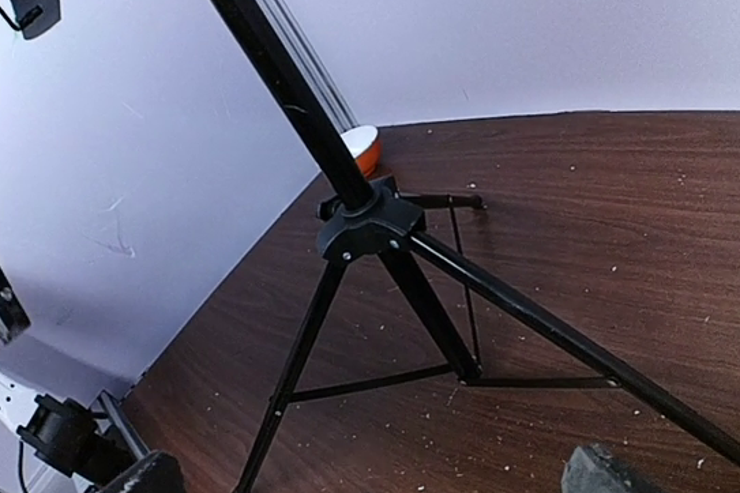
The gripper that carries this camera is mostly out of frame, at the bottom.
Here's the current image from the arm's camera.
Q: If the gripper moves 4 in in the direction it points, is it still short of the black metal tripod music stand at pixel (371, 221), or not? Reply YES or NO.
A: YES
